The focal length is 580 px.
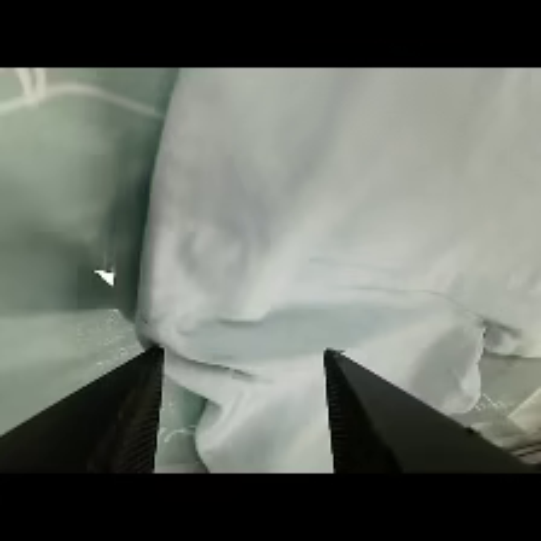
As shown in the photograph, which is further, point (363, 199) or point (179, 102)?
point (363, 199)

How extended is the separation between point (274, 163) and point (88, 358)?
7.9 cm

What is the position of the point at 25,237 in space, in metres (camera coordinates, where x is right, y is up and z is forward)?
(-0.054, 0.010, 0.138)

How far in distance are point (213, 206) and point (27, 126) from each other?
57 mm

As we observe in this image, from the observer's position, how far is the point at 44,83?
0.119 metres

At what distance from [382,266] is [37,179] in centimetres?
15.1

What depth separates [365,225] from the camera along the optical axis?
0.719 ft

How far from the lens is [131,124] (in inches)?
5.33

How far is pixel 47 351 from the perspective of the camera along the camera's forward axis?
6.37 inches

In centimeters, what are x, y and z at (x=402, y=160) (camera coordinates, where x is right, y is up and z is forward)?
(5.5, 4.3, 21.1)

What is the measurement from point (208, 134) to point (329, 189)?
5.5 centimetres

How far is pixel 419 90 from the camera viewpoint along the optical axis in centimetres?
19.4

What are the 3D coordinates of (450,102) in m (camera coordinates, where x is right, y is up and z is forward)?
(0.071, 0.064, 0.208)

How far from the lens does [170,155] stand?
0.147 metres

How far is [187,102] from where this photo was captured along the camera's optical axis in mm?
140

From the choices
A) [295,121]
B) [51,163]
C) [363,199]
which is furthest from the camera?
[363,199]

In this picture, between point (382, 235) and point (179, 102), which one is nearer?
point (179, 102)

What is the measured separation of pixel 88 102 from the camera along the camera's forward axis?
0.416 ft

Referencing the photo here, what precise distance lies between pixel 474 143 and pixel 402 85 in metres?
0.060

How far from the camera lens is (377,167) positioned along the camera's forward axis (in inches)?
8.10

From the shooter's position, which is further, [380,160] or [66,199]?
[380,160]

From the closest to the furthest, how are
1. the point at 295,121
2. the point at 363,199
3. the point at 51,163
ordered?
the point at 51,163 < the point at 295,121 < the point at 363,199
